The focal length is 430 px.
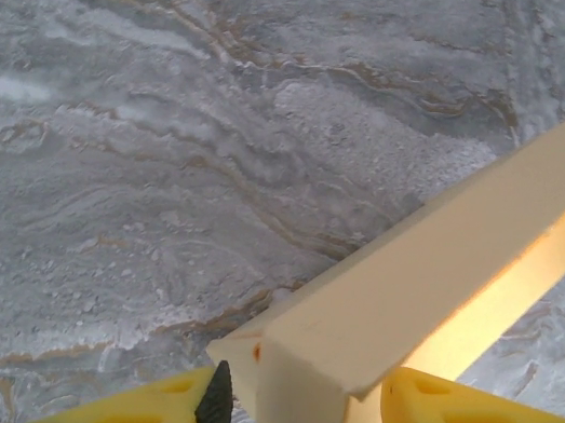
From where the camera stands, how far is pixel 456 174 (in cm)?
26.3

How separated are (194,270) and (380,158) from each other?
0.13 metres

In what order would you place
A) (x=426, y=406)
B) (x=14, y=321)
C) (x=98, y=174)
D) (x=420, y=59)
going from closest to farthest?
(x=426, y=406)
(x=14, y=321)
(x=98, y=174)
(x=420, y=59)

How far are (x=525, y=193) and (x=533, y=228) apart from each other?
0.071 ft

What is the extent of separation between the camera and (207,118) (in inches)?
9.48

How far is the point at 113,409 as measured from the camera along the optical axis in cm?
7.0

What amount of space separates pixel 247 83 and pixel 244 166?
0.05 meters

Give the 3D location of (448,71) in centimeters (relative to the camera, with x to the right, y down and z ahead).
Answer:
(11.1, -9.4, 28.3)

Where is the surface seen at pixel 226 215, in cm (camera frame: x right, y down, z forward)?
(-3.0, 0.2, 22.8)

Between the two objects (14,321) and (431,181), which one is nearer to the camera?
(14,321)

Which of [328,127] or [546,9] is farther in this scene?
[546,9]

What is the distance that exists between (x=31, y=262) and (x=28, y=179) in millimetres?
42

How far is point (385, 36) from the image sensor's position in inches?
11.03

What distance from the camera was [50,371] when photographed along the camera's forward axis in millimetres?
193

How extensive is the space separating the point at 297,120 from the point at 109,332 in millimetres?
153

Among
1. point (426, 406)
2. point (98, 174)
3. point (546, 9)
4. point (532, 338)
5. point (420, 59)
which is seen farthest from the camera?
point (546, 9)

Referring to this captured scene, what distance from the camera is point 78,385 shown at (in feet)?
0.64

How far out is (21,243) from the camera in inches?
8.09

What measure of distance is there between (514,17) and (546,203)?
0.25 metres

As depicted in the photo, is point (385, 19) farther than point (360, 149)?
Yes

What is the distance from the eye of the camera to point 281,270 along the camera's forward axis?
22.6cm

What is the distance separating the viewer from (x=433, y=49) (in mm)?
285

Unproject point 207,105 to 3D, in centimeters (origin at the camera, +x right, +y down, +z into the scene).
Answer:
(-4.2, -6.0, 24.3)
